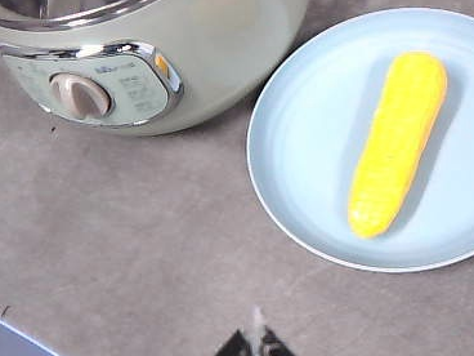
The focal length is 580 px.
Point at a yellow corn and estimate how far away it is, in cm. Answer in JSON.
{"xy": [412, 97], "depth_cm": 37.2}
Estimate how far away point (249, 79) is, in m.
0.417
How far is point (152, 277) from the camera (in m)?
0.412
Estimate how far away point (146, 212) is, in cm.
43.6
